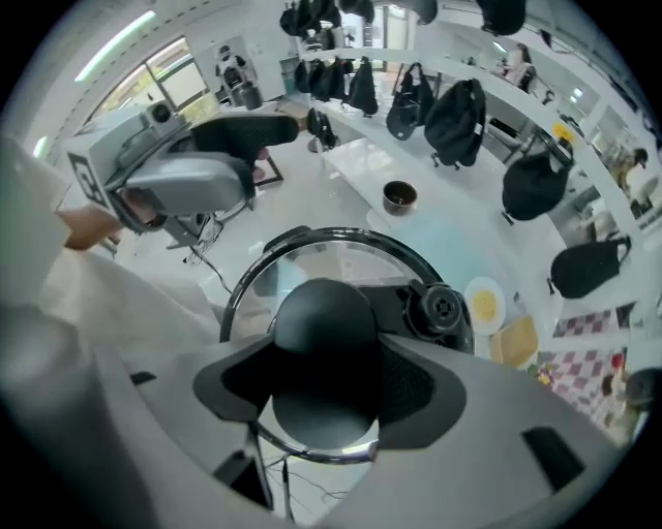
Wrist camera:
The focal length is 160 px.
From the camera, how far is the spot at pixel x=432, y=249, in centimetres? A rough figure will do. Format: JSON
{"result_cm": 37}
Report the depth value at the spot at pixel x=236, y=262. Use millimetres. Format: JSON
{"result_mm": 1195}
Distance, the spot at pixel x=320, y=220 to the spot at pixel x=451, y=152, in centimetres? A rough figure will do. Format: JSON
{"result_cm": 103}
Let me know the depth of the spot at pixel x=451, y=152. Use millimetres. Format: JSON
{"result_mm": 329}
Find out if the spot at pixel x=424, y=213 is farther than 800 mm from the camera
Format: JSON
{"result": false}
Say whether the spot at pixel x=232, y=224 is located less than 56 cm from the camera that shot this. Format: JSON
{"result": false}
